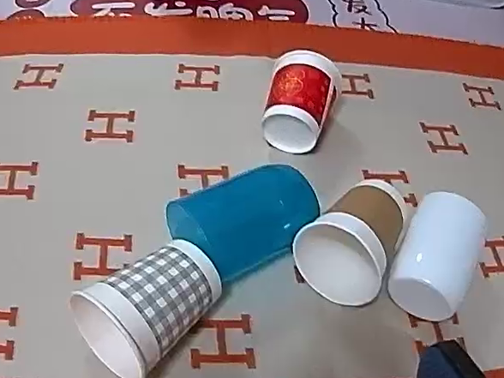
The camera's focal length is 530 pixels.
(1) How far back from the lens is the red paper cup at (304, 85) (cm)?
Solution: I'd say 45.6 cm.
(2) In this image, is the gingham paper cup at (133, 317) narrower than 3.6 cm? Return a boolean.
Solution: False
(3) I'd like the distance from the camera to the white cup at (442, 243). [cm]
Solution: It's about 35.9 cm away.
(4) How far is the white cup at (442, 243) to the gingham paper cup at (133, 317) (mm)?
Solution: Around 230 mm.
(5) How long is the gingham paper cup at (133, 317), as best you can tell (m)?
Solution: around 0.103 m
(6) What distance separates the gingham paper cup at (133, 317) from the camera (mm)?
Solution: Roughly 306 mm.
